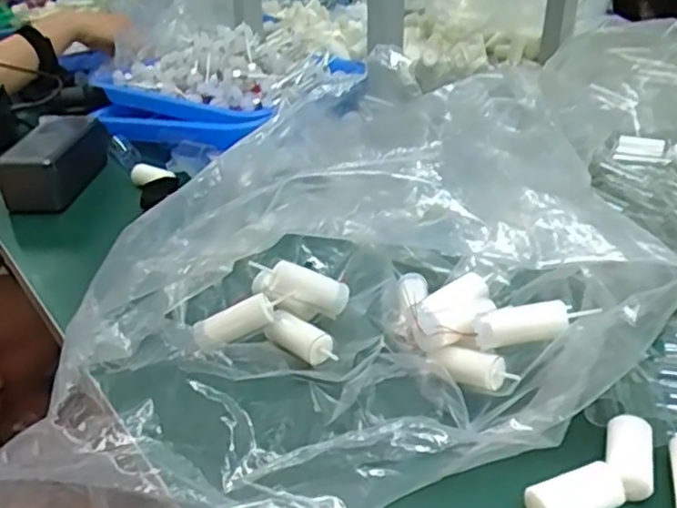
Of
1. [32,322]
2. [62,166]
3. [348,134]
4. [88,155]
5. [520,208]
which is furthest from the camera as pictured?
[32,322]

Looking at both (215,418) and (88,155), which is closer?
(215,418)

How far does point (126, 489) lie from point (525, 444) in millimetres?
191

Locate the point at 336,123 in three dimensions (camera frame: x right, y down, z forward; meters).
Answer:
(-0.003, -0.146, 0.728)

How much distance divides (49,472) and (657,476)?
28.5cm

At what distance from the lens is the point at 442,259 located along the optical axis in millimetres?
511

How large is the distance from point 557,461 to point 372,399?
94 mm

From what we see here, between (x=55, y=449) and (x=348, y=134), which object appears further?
(x=348, y=134)

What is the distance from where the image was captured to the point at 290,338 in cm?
40.3

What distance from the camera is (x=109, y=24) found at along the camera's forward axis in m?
0.89

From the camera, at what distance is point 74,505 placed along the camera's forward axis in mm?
296

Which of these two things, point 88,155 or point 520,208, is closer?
point 520,208

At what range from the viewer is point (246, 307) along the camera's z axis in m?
0.40

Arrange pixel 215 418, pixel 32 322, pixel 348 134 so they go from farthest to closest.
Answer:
pixel 32 322, pixel 348 134, pixel 215 418

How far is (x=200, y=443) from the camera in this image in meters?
0.34

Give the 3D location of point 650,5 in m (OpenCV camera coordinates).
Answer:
(0.583, -0.464, 1.217)

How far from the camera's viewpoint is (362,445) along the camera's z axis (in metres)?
0.30

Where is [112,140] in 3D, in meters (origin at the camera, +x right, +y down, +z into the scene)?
(-0.247, -0.124, 0.711)

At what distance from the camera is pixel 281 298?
0.40 meters

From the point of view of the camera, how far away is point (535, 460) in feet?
1.04

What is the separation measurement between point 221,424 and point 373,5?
53.9 cm

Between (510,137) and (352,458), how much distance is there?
19.4 cm

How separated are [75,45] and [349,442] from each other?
810mm
